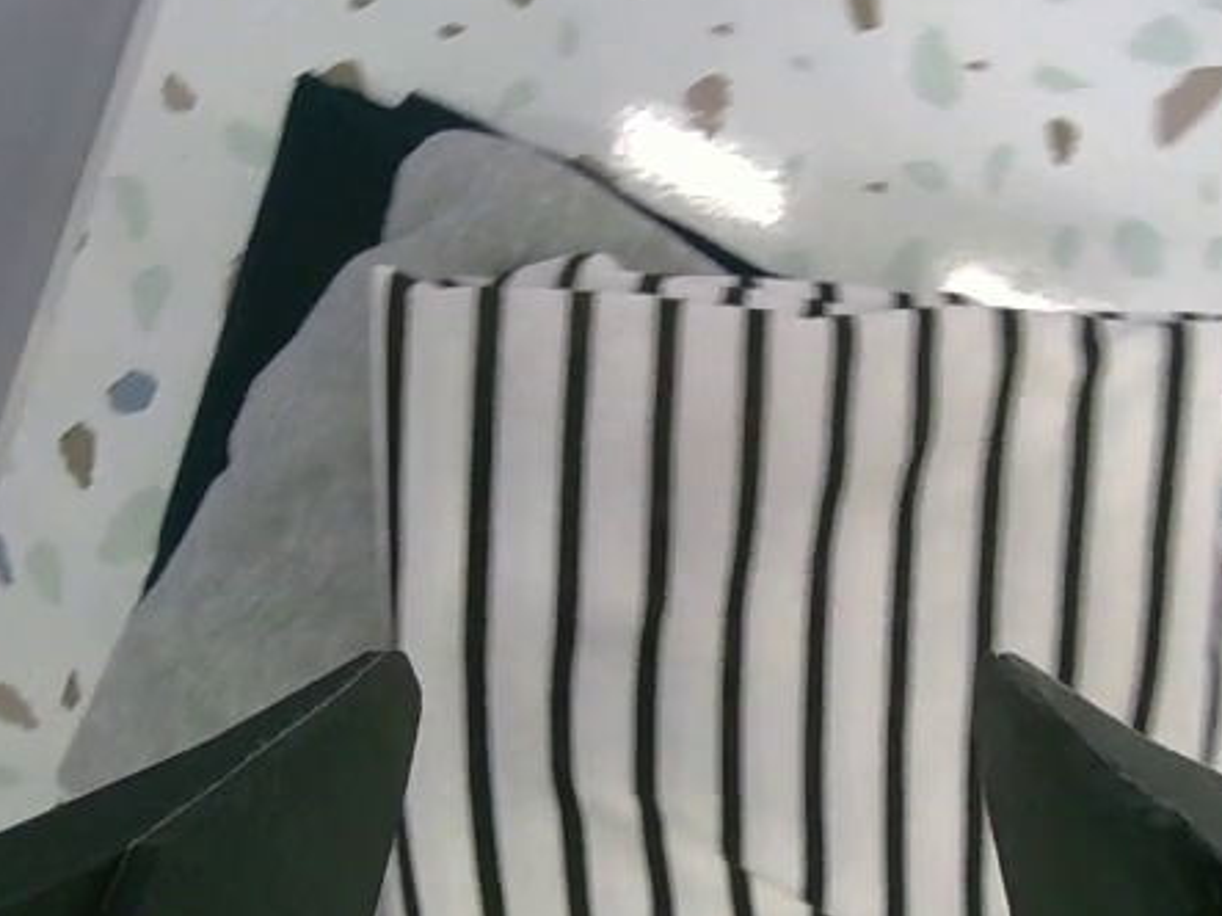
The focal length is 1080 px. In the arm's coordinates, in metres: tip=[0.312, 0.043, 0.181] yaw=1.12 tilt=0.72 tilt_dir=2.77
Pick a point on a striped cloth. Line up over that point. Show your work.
Striped cloth: at (718, 528)
Going straight down, the gripper lands at: (740, 539)
Error right in the image: about -0.005 m
Error up in the image: about 0.002 m
Image right, in the arm's axes = (cos(yaw), sin(yaw)) = (cos(1.12), sin(1.12)) = (0.436, 0.900)
Image up, in the arm's axes = (-sin(yaw), cos(yaw)) = (-0.900, 0.436)
Move = error right * image right + error up * image up = -0.005 * (0.436, 0.900) + 0.002 * (-0.900, 0.436) = (-0.004, -0.004) m
Goal = tip + move = (0.312, 0.043) + (-0.004, -0.004) = (0.308, 0.039) m
Length of the move = sqrt((-0.004)^2 + (-0.004)^2) = 0.006 m
Lined up already (within 0.02 m)? 0.006 < 0.02, so yes
